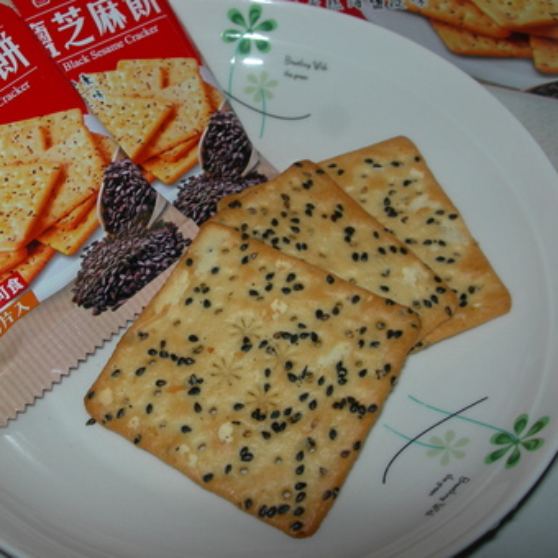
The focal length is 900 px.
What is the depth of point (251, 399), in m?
0.254
